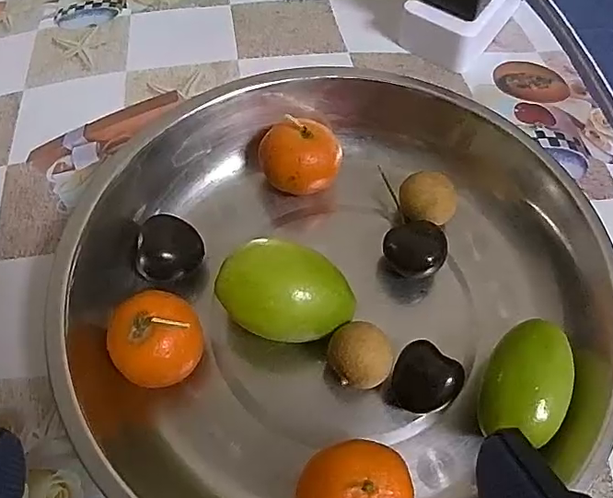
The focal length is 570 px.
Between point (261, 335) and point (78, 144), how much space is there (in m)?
0.157

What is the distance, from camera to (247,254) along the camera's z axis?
0.708ft

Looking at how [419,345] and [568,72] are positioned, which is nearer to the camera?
[419,345]

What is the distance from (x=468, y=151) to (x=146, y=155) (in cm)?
15.5

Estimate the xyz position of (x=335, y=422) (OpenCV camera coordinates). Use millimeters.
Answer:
(12, 68, 215)

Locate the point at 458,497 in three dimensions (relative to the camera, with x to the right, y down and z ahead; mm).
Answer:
(61, 95, 199)

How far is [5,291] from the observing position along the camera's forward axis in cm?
23.9

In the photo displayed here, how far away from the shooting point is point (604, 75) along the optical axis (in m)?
0.340

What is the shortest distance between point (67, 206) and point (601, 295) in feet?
0.837

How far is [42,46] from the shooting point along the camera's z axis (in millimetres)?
332

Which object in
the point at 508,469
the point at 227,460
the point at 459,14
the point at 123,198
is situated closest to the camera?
the point at 508,469

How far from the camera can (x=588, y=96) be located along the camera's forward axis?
1.071 feet

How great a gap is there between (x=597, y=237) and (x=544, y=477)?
17.3 cm

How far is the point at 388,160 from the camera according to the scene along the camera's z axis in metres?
0.282

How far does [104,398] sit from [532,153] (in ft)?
0.713

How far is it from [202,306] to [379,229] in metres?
0.090

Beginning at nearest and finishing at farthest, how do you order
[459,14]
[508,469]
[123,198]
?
[508,469], [123,198], [459,14]

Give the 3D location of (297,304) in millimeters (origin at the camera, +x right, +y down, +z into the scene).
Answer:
(-3, 20, 209)

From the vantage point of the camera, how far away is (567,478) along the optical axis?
0.175 m

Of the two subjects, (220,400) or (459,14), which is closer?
(220,400)

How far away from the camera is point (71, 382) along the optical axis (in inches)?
7.32

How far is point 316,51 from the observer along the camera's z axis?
0.333 m
